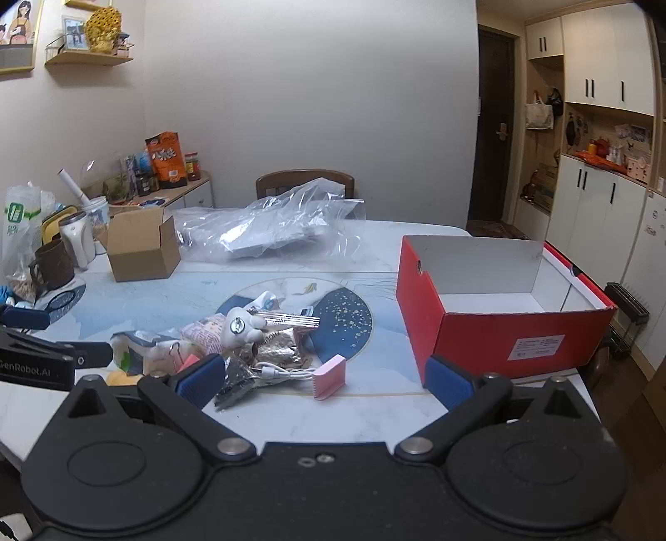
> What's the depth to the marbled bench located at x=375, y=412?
Around 12.4in.
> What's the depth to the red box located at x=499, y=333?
Around 11.9in.
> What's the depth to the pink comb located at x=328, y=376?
Around 12.5in.
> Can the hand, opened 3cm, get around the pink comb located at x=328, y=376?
No.
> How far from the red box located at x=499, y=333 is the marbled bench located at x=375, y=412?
Around 6.3in.
